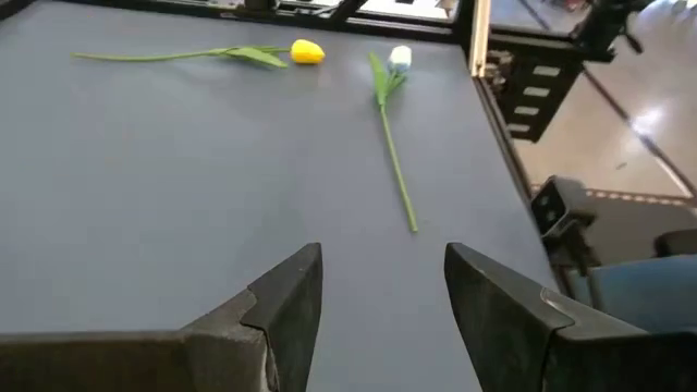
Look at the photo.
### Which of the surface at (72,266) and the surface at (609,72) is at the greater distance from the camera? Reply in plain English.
My answer is the surface at (609,72).

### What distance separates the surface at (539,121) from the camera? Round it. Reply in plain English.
The surface at (539,121) sits about 74 centimeters away.

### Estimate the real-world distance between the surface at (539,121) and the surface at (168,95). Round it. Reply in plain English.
They're about 69 centimeters apart.

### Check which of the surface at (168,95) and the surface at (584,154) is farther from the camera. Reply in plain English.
the surface at (584,154)

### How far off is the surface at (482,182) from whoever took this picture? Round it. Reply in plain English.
Approximately 39 centimeters.

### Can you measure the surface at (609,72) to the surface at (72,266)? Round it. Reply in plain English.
About 356 centimeters.

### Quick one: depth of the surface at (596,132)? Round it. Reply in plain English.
Looks like 217 centimeters.

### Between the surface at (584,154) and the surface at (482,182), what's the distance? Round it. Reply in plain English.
201 centimeters or so.

